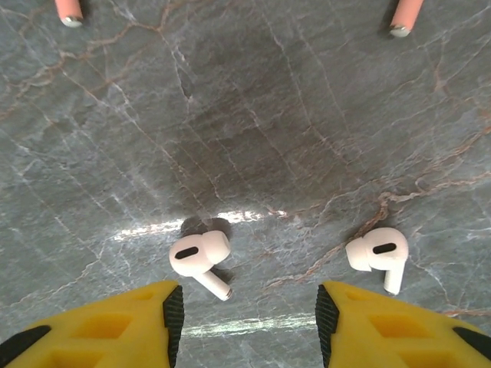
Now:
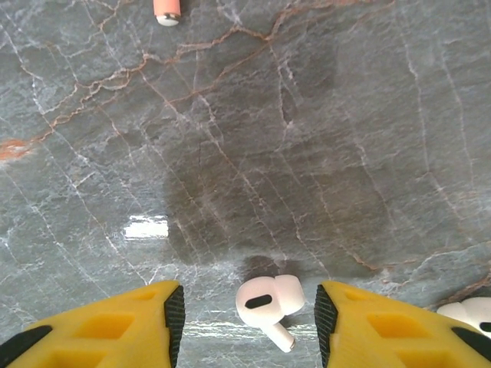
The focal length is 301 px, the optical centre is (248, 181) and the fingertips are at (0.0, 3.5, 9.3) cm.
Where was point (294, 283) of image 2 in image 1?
[220, 238]
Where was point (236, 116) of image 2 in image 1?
[146, 97]
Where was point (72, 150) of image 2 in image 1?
[13, 142]
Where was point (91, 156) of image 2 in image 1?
[31, 145]
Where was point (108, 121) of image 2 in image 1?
[40, 113]
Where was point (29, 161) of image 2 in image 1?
out of view
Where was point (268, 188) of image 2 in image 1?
[183, 155]
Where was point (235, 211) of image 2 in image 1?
[160, 179]
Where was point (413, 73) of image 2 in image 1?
[280, 45]
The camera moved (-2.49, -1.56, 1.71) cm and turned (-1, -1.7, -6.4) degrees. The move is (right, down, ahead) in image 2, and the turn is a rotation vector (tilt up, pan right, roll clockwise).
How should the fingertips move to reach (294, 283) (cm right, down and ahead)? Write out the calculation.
In image 1: (220, 238)
Lens distortion: small
Without the rotation = (220, 238) rotated by (1, 1.7, 6.4) degrees = (223, 229)
Shift in x = 223 - 294 = -71 px
Pixels from centre = 223 - 248 = -25 px
Depth = (focal length × move right - pixels from centre × move ahead) / shift = (301 × (-2.49) - (-25) × 1.71) / (-71) = (-749.49 - (-42.75)) / (-71) = -706.74 / (-71) = 10.0 cm
Right of the camera = (x - centre x) × depth / focal length = (294 - 248) × 10.0 / 301 = 1.5 cm
Down from the camera = (y - centre y) × depth / focal length = (283 - 181) × 10.0 / 301 = 3.4 cm
From the fingertips = (right, down, depth) - fingertips = (1.5, 3.4, 10.0) - (0.0, 3.5, 9.3) = (1.5, -0.1, 0.7) cm
Would closing now pinch that exact spot? maybe
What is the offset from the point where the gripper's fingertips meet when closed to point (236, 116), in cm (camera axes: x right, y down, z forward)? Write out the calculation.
In image 1: (146, 97)
Lens distortion: small
Without the rotation = (146, 97) rotated by (1, 1.7, 6.4) degrees = (166, 82)
Shift in x = 166 - 236 = -70 px
Pixels from centre = 166 - 248 = -82 px
Depth = (focal length × move right - pixels from centre × move ahead) / shift = (301 × (-2.49) - (-82) × 1.71) / (-70) = (-749.49 - (-140.22)) / (-70) = -609.27 / (-70) = 8.7 cm
Right of the camera = (x - centre x) × depth / focal length = (236 - 248) × 8.7 / 301 = -0.3 cm
Down from the camera = (y - centre y) × depth / focal length = (116 - 181) × 8.7 / 301 = -1.9 cm
From the fingertips = (right, down, depth) - fingertips = (-0.3, -1.9, 8.7) - (0.0, 3.5, 9.3) = (-0.3, -5.4, -0.6) cm
Would closing now pinch that exact spot? no
